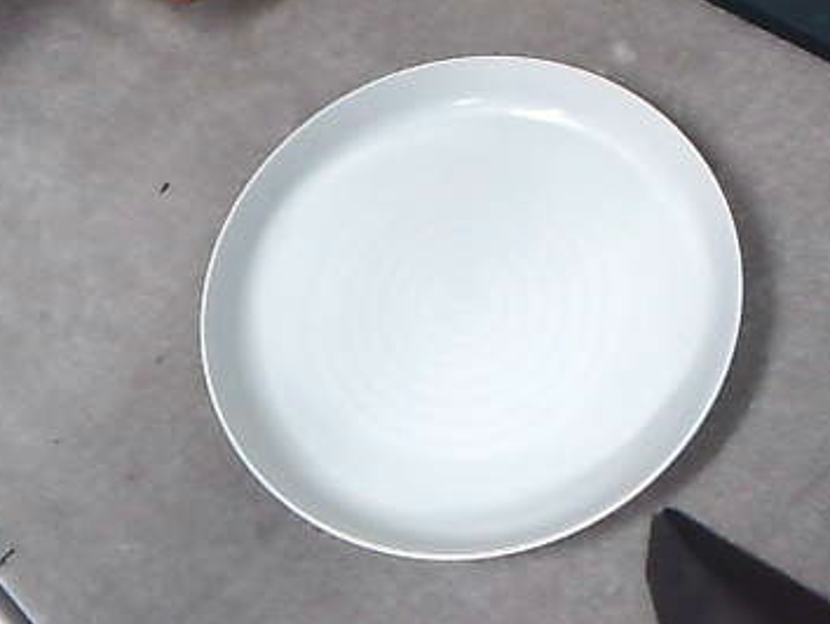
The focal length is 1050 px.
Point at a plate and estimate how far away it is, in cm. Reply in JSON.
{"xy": [472, 313], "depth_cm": 37.2}
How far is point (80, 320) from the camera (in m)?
0.429
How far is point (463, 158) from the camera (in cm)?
39.7
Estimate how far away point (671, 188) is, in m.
0.361
